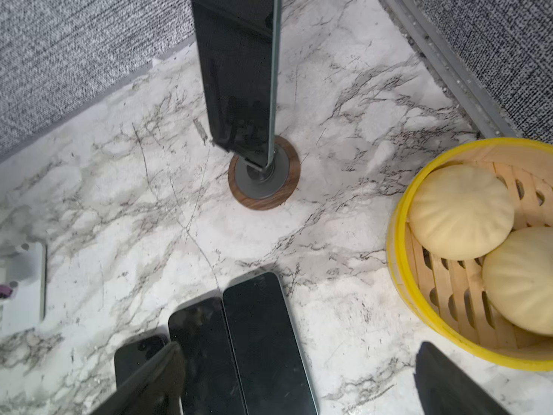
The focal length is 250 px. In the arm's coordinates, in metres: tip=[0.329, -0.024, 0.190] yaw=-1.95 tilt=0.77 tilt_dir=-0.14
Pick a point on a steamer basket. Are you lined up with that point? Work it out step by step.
Steamer basket: at (531, 363)
Where the gripper would land if it went straight down: (333, 315)
Gap right in the picture: about 0.135 m
Gap up in the picture: about -0.022 m
Picture right, in the arm's axes = (cos(yaw), sin(yaw)) = (cos(-1.95), sin(-1.95)) = (-0.370, -0.929)
Picture up, in the arm's axes = (-sin(yaw), cos(yaw)) = (0.929, -0.370)
Move = gap right * picture right + gap up * picture up = 0.135 * (-0.370, -0.929) + (-0.022) * (0.929, -0.370) = (-0.070, -0.117) m
New position = tip + move = (0.329, -0.024) + (-0.070, -0.117) = (0.259, -0.141) m
Length of the move = sqrt((-0.070)^2 + (-0.117)^2) = 0.136 m
Lined up (within 0.02 m)? 0.136 >= 0.02, so no
